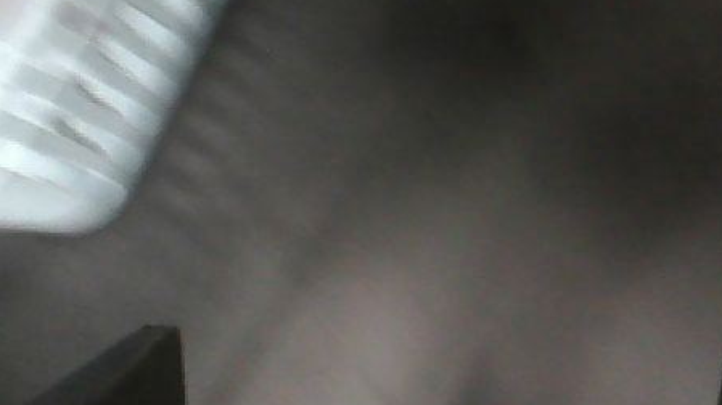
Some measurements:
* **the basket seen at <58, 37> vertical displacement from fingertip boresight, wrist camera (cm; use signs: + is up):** 3
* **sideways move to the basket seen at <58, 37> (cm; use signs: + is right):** -11
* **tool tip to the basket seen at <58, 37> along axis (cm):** 13
